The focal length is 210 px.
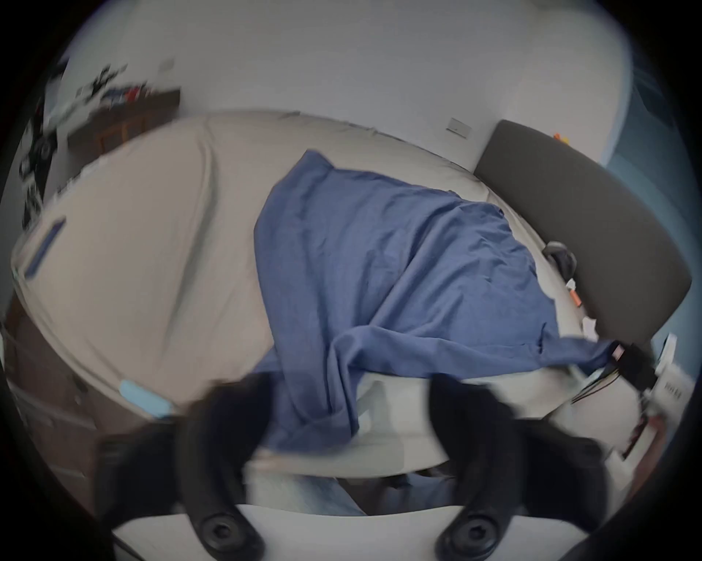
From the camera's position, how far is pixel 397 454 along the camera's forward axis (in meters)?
0.118

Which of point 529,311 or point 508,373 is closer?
point 508,373

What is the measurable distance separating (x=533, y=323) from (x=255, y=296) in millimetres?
424

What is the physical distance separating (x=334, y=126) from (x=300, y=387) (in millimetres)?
1153

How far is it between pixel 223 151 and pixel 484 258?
0.624 metres

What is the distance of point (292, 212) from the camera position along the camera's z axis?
0.262 meters

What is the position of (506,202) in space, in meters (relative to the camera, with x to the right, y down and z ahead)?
(0.894, -0.458, 0.924)

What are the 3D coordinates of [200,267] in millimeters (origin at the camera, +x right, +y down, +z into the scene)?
(-150, -14, 172)

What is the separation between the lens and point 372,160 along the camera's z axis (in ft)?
1.852

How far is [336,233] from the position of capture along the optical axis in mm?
263

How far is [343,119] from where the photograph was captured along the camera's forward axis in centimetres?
105.5

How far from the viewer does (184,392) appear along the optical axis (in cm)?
10.5

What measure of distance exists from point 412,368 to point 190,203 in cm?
34.4

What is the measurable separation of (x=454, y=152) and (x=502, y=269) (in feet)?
4.236

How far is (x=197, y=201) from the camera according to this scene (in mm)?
231

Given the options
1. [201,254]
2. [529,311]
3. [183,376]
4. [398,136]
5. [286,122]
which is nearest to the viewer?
[183,376]

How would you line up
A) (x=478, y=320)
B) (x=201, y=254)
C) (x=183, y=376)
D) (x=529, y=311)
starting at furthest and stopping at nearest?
1. (x=529, y=311)
2. (x=478, y=320)
3. (x=201, y=254)
4. (x=183, y=376)

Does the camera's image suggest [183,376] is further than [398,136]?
No

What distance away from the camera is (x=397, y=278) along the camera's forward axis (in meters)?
0.233

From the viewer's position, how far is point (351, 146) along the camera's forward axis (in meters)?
0.629

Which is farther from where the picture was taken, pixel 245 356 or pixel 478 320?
pixel 478 320

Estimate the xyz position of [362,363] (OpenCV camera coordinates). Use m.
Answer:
(0.009, 0.065, 0.156)

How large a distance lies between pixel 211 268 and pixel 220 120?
993 mm
